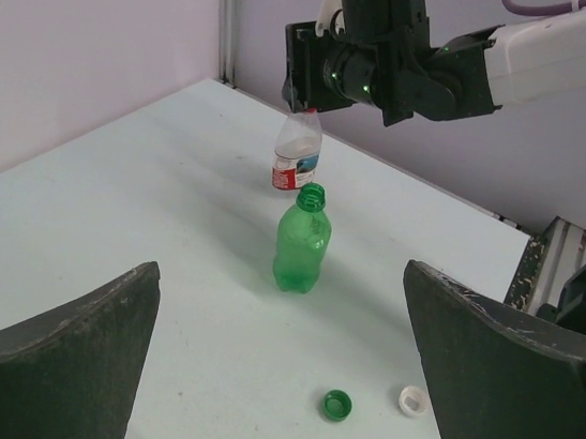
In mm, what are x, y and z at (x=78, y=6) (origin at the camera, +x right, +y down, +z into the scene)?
(-314, -312, 605)

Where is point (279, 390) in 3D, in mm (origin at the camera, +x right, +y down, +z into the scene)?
(-15, 184, 447)

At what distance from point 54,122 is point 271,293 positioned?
45.2 centimetres

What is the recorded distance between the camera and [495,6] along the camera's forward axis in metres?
0.606

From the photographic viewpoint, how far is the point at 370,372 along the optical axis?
47.6cm

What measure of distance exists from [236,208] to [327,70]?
261mm

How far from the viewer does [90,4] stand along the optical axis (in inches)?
24.36

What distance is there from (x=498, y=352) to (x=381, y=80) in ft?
1.137

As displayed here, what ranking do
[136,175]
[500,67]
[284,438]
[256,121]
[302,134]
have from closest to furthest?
1. [500,67]
2. [284,438]
3. [302,134]
4. [136,175]
5. [256,121]

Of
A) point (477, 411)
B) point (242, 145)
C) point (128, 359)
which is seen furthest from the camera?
point (242, 145)

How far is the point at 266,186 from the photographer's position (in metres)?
0.678

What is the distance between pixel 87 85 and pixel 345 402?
618mm

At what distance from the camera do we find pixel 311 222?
45.2 cm

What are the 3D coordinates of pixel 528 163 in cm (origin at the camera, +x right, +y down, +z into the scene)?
(39.1, -9.3, 69.7)

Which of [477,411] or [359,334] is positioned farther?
[359,334]

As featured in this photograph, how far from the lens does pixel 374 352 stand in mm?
495

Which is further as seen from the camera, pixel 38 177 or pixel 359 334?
pixel 38 177

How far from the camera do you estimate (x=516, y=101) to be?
33.8 centimetres

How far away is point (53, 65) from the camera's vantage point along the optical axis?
24.21 inches

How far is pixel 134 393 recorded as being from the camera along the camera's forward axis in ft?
0.416

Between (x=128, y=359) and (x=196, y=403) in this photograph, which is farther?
(x=196, y=403)

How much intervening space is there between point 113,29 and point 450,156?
61.9 cm

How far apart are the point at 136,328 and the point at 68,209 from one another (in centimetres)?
53.7
